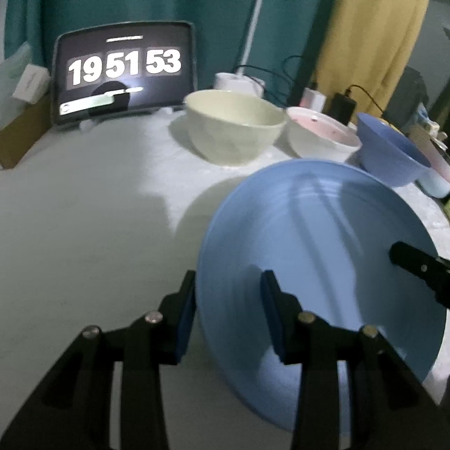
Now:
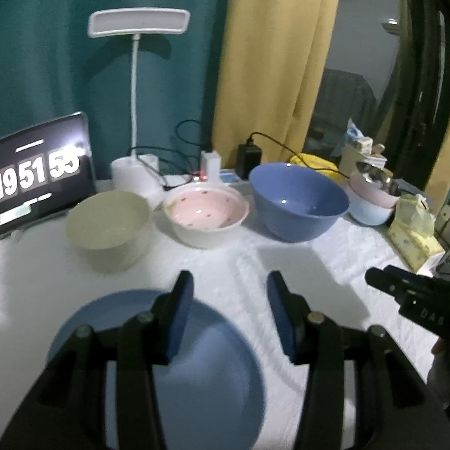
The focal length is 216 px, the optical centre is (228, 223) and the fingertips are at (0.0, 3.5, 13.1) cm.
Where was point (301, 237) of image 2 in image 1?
[390, 180]
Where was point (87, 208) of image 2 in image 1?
[211, 96]
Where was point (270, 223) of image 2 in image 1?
[369, 160]
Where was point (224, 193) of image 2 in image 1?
[331, 125]
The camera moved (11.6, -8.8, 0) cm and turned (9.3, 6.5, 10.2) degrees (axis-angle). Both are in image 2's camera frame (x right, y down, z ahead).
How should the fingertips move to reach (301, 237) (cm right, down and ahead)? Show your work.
Same point in image 1: (390, 180)
Lens distortion: too large to triangulate
Estimated depth ≈ 30.7 cm
Right of the camera ≈ 10.9 cm
Down from the camera ≈ 2.1 cm
Offset = (right, down, depth) - fingertips = (10.9, 2.1, 30.7) - (0.0, 3.5, 13.1) = (10.9, -1.4, 17.6) cm
Would the fingertips close on that exact spot? no
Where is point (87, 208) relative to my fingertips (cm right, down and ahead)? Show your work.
Same point in image 1: (211, 96)
Lens distortion: too large to triangulate
Estimated depth ≈ 26.0 cm
Right of the camera ≈ -20.0 cm
Down from the camera ≈ -2.1 cm
Offset = (right, down, depth) - fingertips = (-20.0, -2.1, 26.0) - (0.0, 3.5, 13.1) = (-20.0, -5.6, 12.9) cm
Would the fingertips close on that exact spot? no
